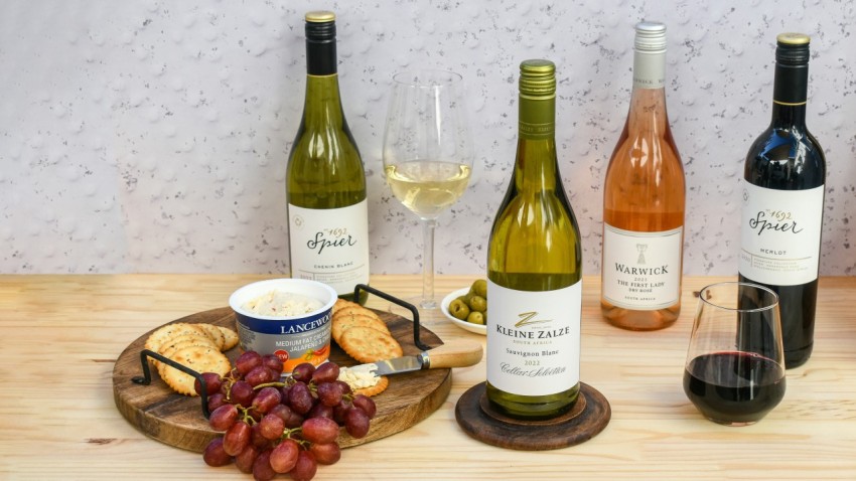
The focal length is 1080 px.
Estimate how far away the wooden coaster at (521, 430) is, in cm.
106.4
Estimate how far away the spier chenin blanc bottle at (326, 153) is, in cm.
136.5
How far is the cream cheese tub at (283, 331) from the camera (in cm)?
114.6
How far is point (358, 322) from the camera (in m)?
1.25
